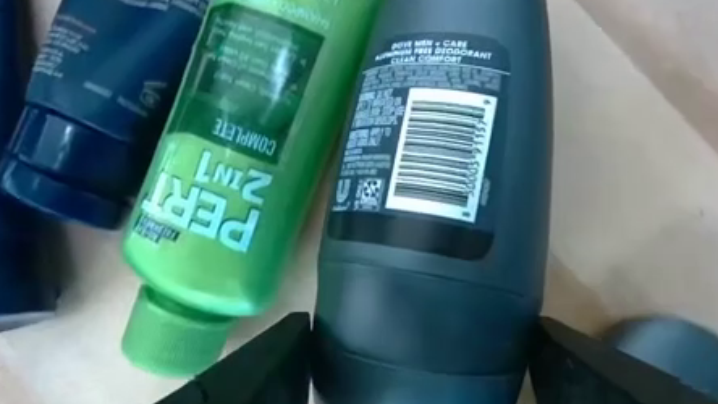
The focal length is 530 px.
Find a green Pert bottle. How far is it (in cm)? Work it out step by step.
Location: (248, 160)
Endpoints: (163, 132), (316, 188)
Size in pixels = √((316 − 163)² + (188 − 132)²) = 163 px
Actual size ≈ 3.4 cm
Depth = focal length × actual size ÷ size in pixels = 530 × 3.4 ÷ 163 = 11.1 cm
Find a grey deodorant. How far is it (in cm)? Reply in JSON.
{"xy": [427, 143], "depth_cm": 9.0}
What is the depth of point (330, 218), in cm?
10.0
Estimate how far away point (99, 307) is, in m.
0.138
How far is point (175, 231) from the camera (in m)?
0.107
